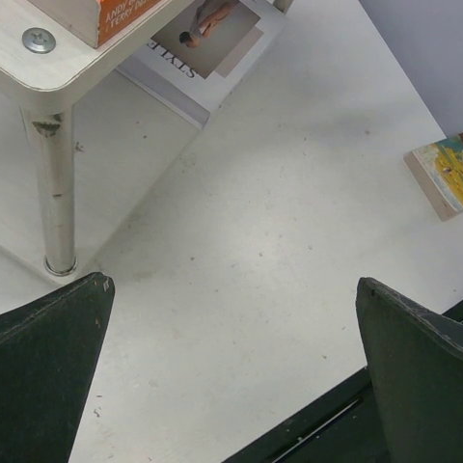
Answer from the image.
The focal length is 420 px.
[request] Could you tell me how far to the left or right the white book is from the fingers?
(A) left: 66 mm
(B) right: 66 mm
[reply] A
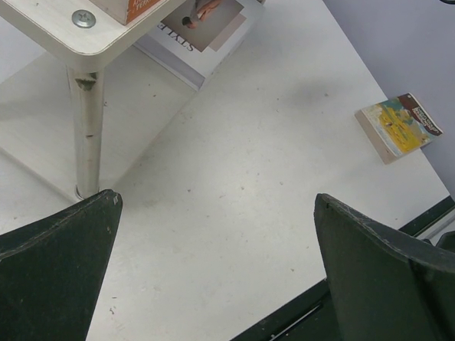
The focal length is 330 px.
[request] Could you tell me how far to the left or right the white book at (198, 34) is from the fingers?
(A) right: 45 mm
(B) left: 45 mm
[reply] B
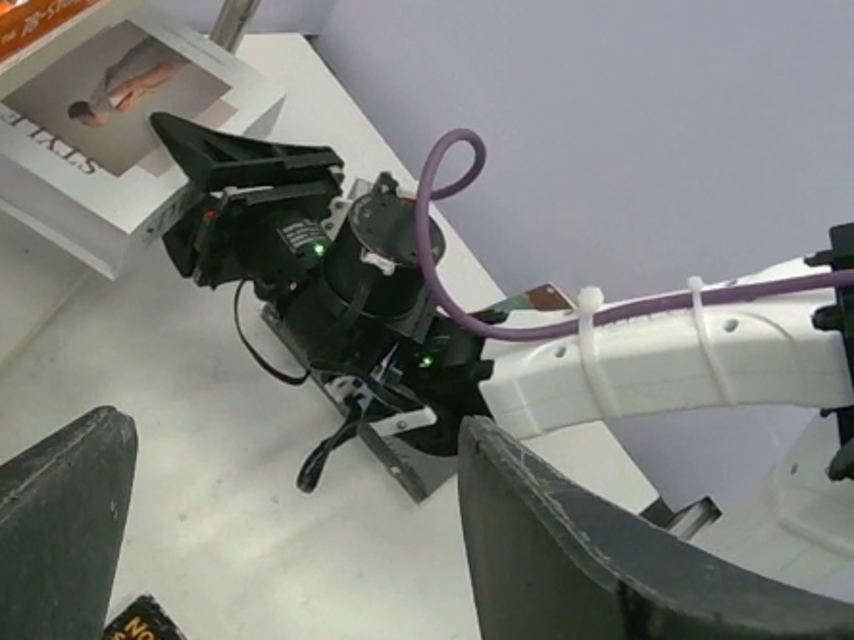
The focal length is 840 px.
[request] Could you tell me how far to the left or right the white book at (68, 160) is from the fingers?
(A) left: 147 mm
(B) right: 147 mm
[reply] A
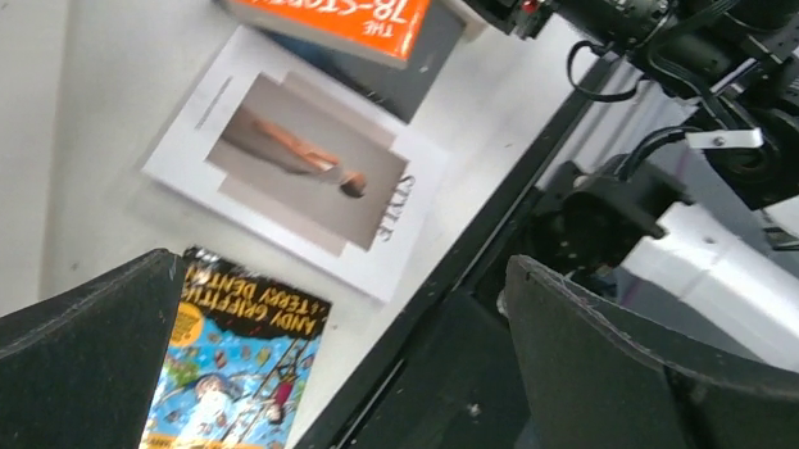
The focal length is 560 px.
[request] Could you tell me how far to the left or right the black-blue-yellow comic book at (252, 322) is from the fingers?
(A) right: 82 mm
(B) left: 82 mm
[reply] B
